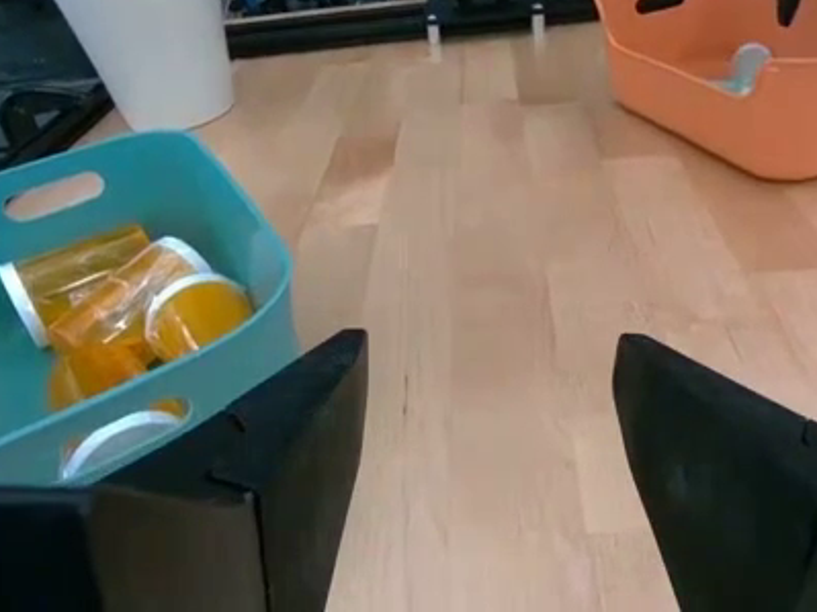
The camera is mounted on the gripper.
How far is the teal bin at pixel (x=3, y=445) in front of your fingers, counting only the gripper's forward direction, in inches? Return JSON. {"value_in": 2.2}
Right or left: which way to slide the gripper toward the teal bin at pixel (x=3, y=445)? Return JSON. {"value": "left"}
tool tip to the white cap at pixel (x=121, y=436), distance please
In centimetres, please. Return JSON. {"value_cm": 15.2}
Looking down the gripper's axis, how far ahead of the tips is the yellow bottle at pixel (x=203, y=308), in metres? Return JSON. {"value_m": 0.169}
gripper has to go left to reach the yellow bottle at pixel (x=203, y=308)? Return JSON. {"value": true}
